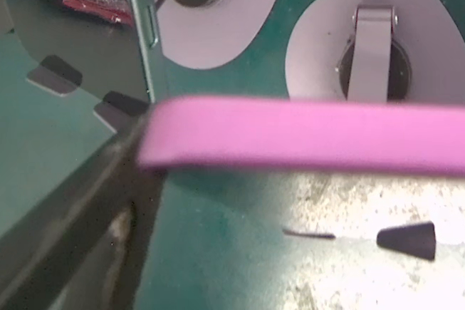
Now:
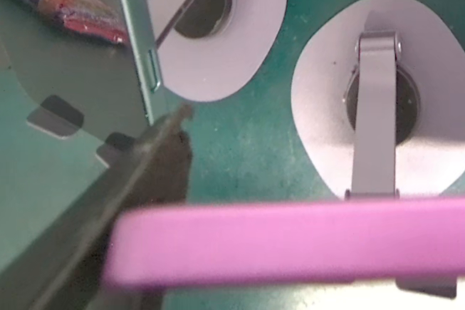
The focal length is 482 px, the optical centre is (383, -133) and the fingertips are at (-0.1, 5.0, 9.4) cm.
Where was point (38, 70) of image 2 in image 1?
[39, 36]
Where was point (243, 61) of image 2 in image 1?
[238, 31]
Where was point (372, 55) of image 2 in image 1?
[368, 25]
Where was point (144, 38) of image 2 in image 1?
out of view
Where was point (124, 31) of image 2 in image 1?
out of view
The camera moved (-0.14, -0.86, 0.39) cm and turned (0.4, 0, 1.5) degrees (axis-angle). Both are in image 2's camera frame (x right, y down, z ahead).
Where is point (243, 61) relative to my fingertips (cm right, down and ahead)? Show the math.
Match in image 1: (238, 31)
Lens distortion: small
Without the rotation = (238, 31) rotated by (-0.4, 0, -1.5) degrees = (242, 39)
Shift in y = 39 - 61 = -22 px
Pixels from centre = 39 - (-133) = 172 px
Depth = (focal length * move down - pixels from centre * move ahead) / shift = (482 * (-0.86) - 172 * 0.39) / (-22) = (-414.52 - 67.08) / (-22) = -481.6 / (-22) = 21.9 cm
Right of the camera ≈ -6.4 cm
Down from the camera ≈ 8.3 cm
From the fingertips = (right, down, depth) - fingertips = (-6.4, 8.3, 21.9) - (-0.1, 5.0, 9.4) = (-6.3, 3.3, 12.5) cm
Between the fingers? no
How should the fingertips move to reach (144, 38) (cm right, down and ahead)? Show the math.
Match in image 1: out of view, so can't triangulate
Depth ≈ 14.4 cm
Right of the camera ≈ -7.2 cm
Down from the camera ≈ 4.8 cm
From the fingertips = (right, down, depth) - fingertips = (-7.2, 4.8, 14.4) - (-0.1, 5.0, 9.4) = (-7.1, -0.2, 5.0) cm
Between the fingers? no
